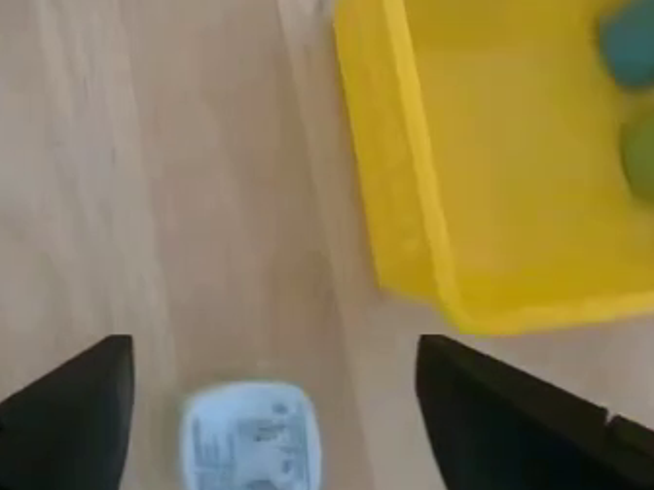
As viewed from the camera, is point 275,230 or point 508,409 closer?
point 508,409

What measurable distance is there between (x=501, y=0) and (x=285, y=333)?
0.389 ft

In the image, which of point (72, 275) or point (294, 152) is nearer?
point (72, 275)

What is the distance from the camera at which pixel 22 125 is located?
153mm

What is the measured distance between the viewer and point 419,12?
19.1 cm

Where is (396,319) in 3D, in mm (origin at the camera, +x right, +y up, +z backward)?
(18, -21, -182)

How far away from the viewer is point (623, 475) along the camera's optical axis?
0.218ft

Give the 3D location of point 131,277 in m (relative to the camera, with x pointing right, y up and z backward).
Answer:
(-0.051, -0.008, -0.158)

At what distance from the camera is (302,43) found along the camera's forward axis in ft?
0.610

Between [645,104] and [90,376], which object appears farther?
[645,104]

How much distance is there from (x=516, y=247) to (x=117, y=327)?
118 millimetres

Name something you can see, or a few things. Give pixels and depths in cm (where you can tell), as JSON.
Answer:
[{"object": "green plug", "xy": [250, 454], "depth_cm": 14.8}, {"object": "yellow tray", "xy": [405, 191]}]

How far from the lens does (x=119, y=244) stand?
6.21 inches

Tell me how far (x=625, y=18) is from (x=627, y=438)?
173mm

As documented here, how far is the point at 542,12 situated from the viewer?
20.8 centimetres

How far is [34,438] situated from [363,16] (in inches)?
4.95

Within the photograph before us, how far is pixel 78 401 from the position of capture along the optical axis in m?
0.074

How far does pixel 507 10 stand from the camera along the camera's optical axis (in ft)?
0.666
